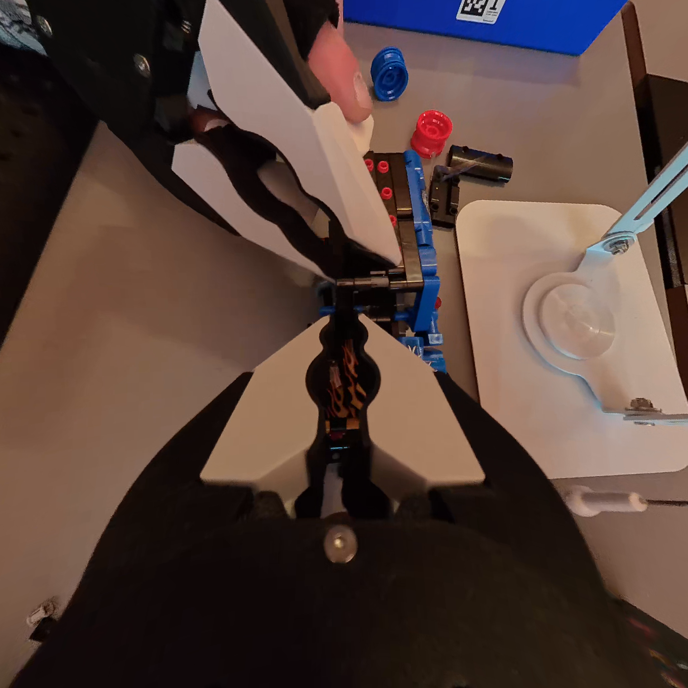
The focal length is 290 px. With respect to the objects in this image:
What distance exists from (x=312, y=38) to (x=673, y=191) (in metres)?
0.241

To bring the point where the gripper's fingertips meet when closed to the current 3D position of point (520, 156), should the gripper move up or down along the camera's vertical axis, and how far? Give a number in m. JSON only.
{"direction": "up", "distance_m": 0.165}

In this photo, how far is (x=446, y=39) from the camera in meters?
0.305

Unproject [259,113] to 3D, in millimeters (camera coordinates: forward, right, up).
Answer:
(101, -29, 81)

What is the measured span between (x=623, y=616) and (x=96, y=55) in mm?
381

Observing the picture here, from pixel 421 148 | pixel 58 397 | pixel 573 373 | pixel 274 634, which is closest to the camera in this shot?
pixel 274 634

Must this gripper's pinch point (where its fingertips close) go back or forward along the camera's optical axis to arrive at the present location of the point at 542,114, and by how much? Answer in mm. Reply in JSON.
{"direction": "forward", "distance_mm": 140}

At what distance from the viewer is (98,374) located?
0.195 m

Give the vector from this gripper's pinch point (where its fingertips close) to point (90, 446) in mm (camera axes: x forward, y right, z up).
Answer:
(32, -162, -80)

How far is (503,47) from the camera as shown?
12.23 inches

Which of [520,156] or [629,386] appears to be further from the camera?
[520,156]

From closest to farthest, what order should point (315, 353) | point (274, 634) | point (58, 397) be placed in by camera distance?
1. point (274, 634)
2. point (315, 353)
3. point (58, 397)

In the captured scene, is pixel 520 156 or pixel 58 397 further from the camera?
pixel 520 156

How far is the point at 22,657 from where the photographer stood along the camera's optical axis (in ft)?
0.512

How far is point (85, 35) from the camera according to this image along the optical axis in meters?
0.103

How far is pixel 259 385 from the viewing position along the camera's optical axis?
8.9 cm

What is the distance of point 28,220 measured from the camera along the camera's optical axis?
0.667 ft

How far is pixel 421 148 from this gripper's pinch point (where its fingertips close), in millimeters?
205

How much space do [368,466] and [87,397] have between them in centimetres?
21.2

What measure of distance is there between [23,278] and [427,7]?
16.72 inches

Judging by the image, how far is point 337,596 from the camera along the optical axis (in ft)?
0.143

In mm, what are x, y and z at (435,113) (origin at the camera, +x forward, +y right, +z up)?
(253, 80, 201)

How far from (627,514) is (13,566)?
0.394 meters

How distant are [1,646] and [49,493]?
0.248ft

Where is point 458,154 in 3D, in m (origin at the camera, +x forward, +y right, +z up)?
(0.256, 0.102, 0.168)

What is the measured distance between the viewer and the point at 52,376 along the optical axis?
0.630 ft
